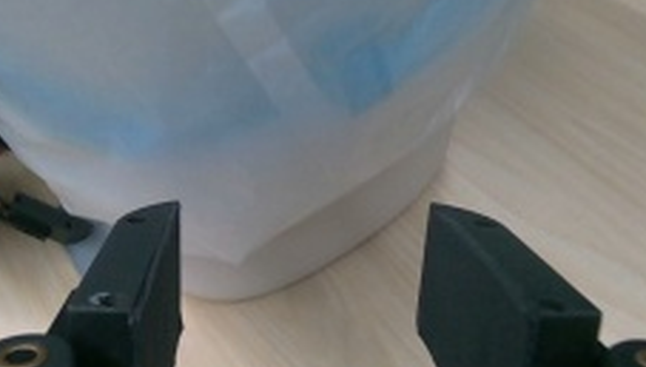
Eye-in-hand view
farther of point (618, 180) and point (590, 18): Point (590, 18).
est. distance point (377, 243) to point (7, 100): 191 mm.
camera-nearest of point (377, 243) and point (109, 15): Point (109, 15).
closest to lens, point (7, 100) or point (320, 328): Point (7, 100).
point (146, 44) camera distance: 140 mm.
